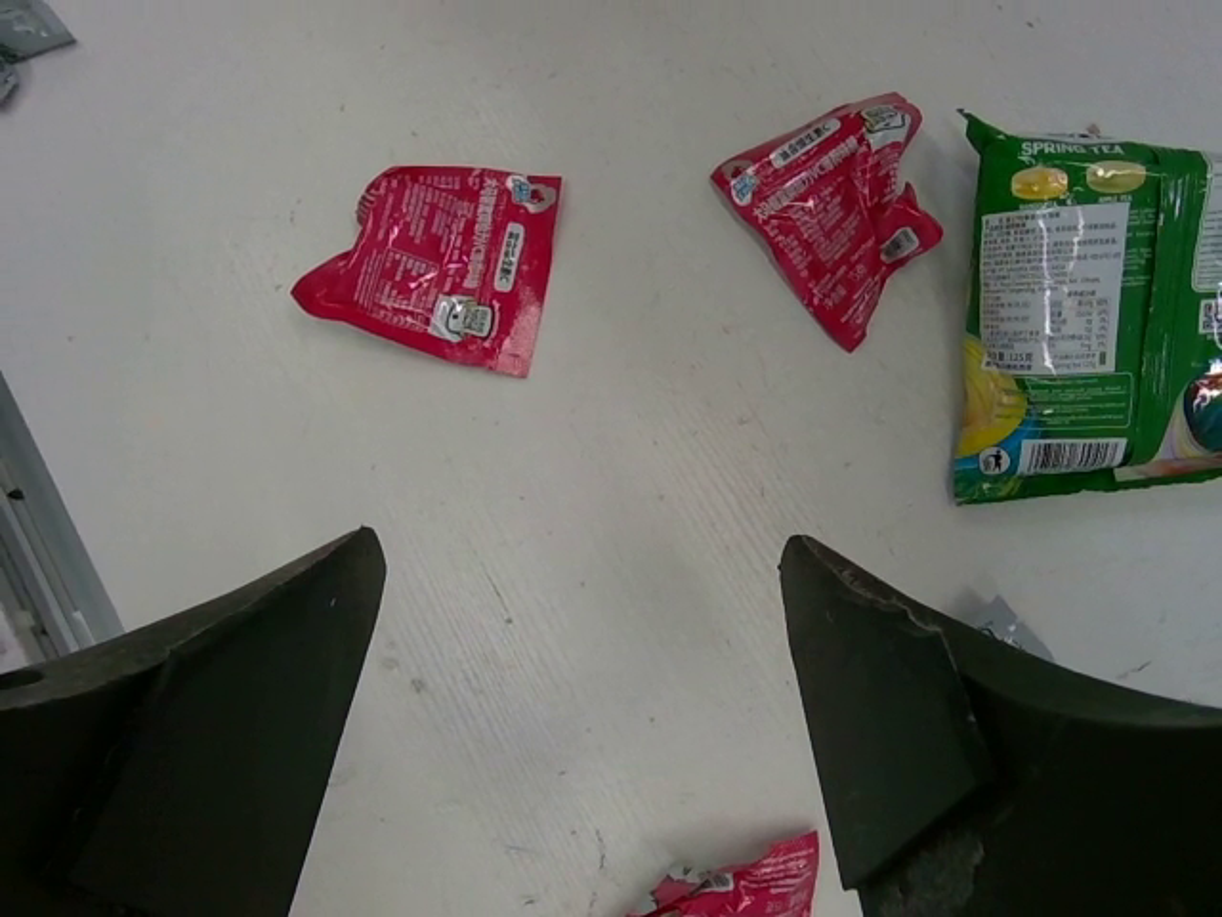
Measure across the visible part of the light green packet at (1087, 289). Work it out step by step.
Physical size ≈ 13.0 cm
Endpoints: (1087, 136), (1087, 488)
Size in pixels = 488 - 136 = 352 px
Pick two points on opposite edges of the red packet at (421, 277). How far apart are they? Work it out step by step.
Physical size ≈ 8.2 cm
Endpoints: (407, 345), (447, 166)
Size in pixels = √((447 - 407)² + (345 - 166)²) = 183 px
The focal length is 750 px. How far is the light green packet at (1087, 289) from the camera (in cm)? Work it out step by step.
Distance = focal length × physical size / size in pixels = 750 × 13.0 / 352 = 27.7 cm
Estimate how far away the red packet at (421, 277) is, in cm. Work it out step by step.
Distance = focal length × physical size / size in pixels = 750 × 8.2 / 183 = 33.6 cm
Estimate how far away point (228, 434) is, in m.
0.34
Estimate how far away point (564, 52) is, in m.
0.34
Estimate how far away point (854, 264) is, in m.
0.31
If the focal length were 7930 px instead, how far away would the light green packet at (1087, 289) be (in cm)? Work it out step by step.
Distance = focal length × physical size / size in pixels = 7930 × 13.0 / 352 = 292.9 cm
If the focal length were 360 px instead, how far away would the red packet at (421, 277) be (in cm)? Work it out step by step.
Distance = focal length × physical size / size in pixels = 360 × 8.2 / 183 = 16.1 cm
